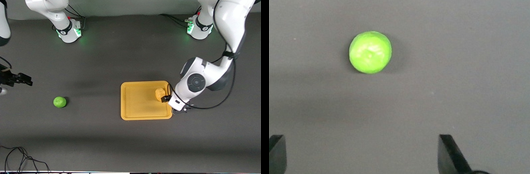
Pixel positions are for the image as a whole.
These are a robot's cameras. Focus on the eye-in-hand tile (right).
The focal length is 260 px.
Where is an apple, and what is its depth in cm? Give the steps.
Position in the image: (371, 52)
Edge pixels: (370, 30), (370, 74)
Size in pixels = 74 - 30 = 44 px
Physical size ≈ 7.6 cm
Distance = focal length · physical size / size in pixels = 260 · 7.6 / 44 = 44.9 cm
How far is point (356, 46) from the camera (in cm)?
45.0
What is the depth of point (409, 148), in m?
0.544
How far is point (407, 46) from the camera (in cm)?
50.4
